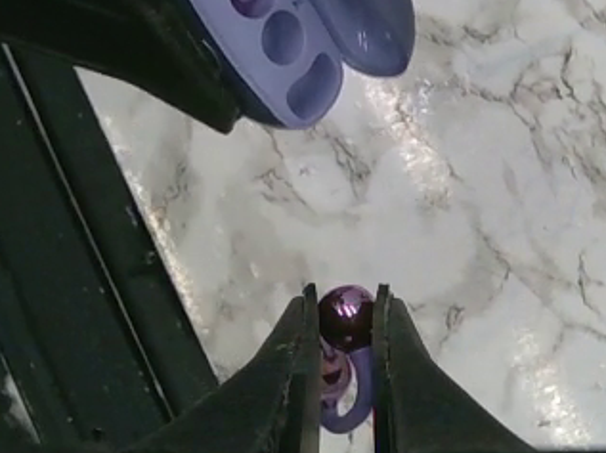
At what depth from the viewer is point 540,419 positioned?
37.5cm

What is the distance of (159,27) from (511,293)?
0.871 ft

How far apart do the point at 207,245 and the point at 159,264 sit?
29mm

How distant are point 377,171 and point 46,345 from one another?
19.4cm

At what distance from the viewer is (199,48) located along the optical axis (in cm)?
17.9

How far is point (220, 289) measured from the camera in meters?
0.398

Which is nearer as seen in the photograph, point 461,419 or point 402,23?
point 461,419

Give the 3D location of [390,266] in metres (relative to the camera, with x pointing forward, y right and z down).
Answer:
(0.391, 0.046, 0.021)

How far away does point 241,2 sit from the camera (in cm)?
18.0

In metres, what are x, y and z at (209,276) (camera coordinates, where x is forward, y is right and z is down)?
(0.400, -0.048, 0.026)

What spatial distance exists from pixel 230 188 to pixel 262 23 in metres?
0.228

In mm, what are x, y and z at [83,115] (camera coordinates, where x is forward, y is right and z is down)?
(418, -118, -60)

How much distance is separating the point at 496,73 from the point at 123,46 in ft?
0.844

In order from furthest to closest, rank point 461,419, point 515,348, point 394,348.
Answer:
1. point 515,348
2. point 394,348
3. point 461,419

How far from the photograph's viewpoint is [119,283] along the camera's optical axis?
408 mm

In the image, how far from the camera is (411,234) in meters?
0.391

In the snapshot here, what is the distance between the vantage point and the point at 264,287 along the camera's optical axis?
1.300 ft

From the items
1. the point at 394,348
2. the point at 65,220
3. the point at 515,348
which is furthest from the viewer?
the point at 65,220

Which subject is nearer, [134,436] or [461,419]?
[461,419]

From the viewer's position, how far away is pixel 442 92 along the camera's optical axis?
1.304ft

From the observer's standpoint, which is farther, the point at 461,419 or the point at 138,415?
the point at 138,415

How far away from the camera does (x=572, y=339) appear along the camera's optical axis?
0.377 metres

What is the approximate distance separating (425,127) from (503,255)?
0.261ft
